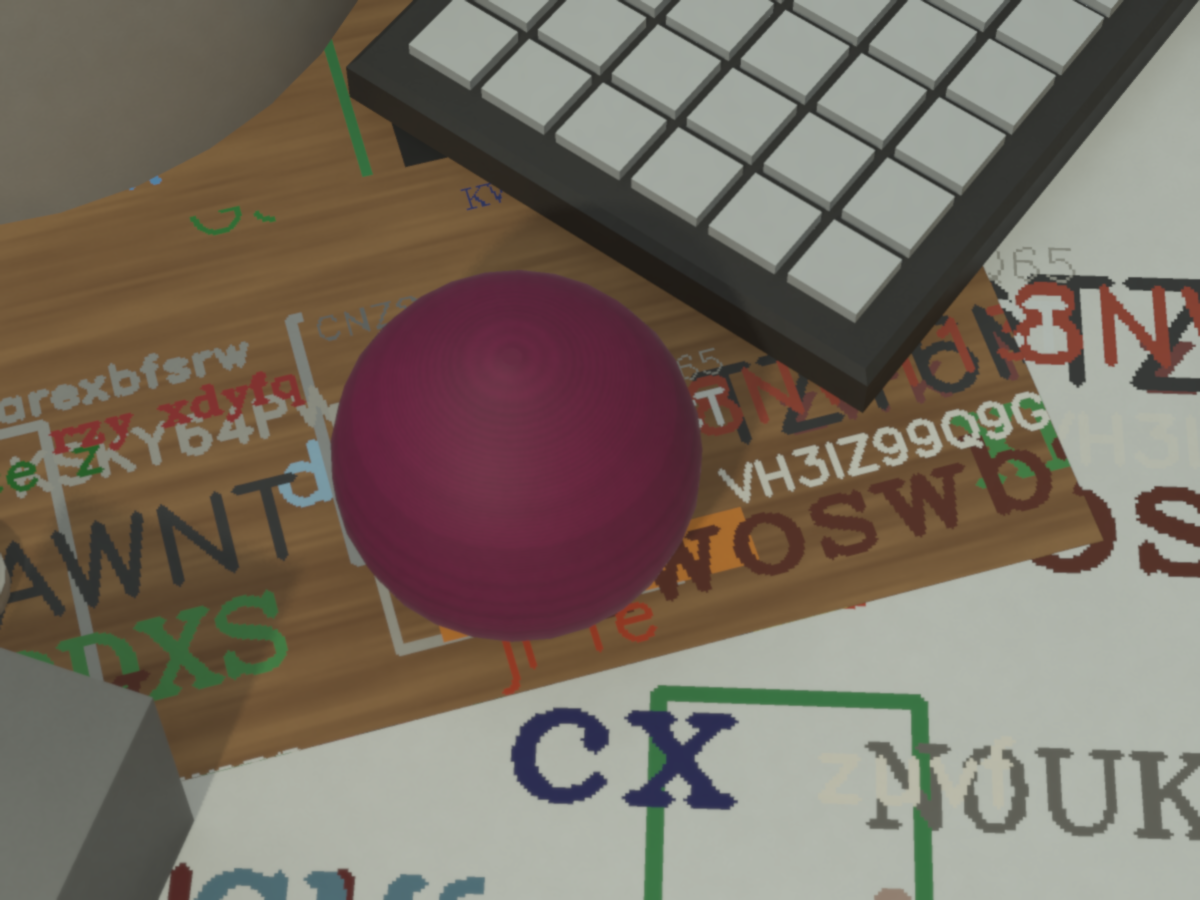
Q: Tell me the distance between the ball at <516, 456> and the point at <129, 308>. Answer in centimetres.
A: 12.4 cm
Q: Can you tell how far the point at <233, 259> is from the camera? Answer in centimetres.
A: 53.8 cm
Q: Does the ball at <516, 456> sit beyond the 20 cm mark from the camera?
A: yes
